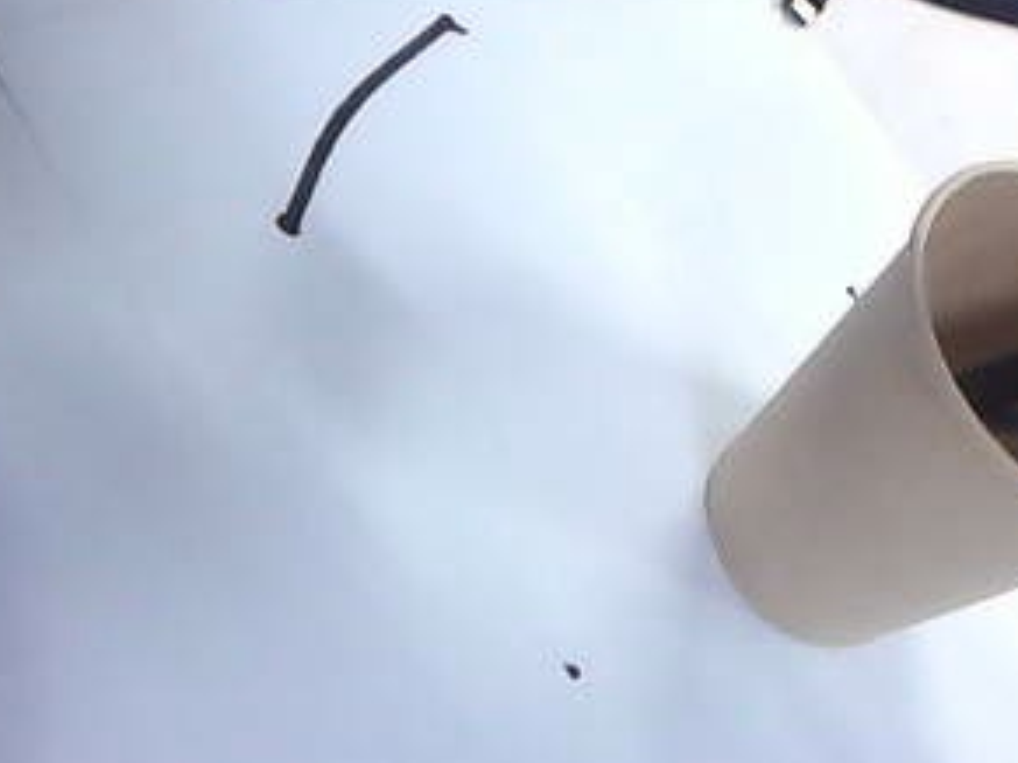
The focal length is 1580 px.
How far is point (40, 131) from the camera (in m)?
0.320
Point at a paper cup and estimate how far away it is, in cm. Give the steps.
Location: (872, 509)
Edges: (905, 250), (1009, 588)
Size in pixels = √((1009 − 905)² + (588 − 250)²) = 354 px
True size ≈ 6.6 cm
Depth = focal length × true size ÷ size in pixels = 1580 × 6.6 ÷ 354 = 29.5 cm
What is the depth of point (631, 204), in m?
0.379
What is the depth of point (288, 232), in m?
0.333
